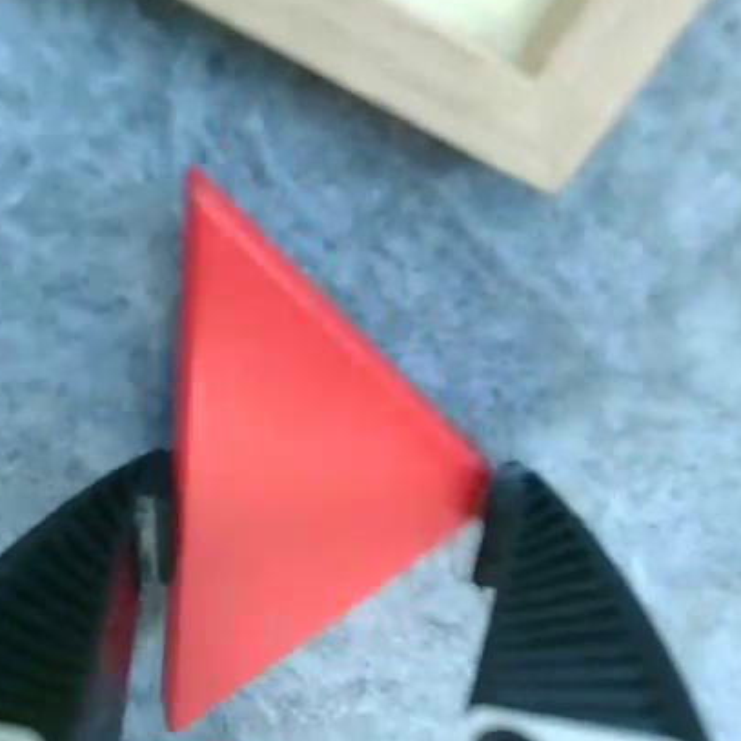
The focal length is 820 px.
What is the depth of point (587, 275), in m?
0.105
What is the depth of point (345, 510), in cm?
11.1
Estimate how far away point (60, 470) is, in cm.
12.6
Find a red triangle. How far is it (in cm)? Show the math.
Pixel: (321, 477)
Edges: (176, 450), (484, 465)
Apparent size = √((484 − 176)² + (465 − 450)²) = 308 px
True size ≈ 4.2 cm
Depth = focal length × true size / apparent size = 820 × 4.2 / 308 = 11.2 cm
